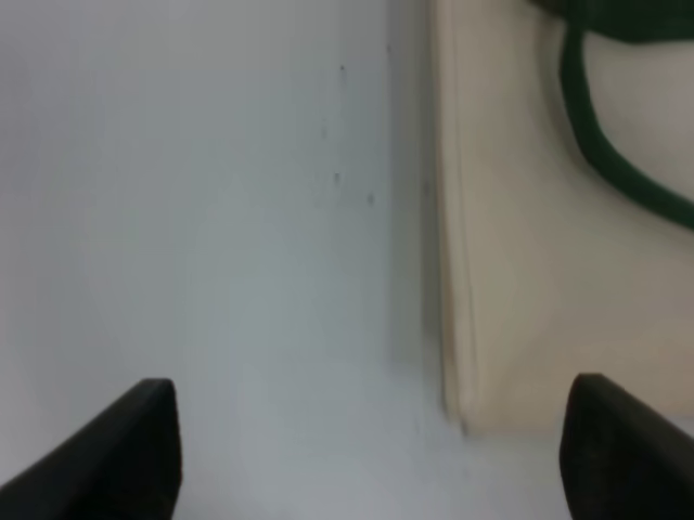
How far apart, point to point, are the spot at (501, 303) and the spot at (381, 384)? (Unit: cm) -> 8.1 cm
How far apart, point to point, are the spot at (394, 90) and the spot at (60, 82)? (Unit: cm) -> 18.8 cm
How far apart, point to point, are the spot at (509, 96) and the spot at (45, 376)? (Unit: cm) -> 29.6 cm
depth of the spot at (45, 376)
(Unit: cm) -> 36.4 cm
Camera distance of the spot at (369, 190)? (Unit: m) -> 0.375 m
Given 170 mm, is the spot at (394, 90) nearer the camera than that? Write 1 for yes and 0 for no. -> 0
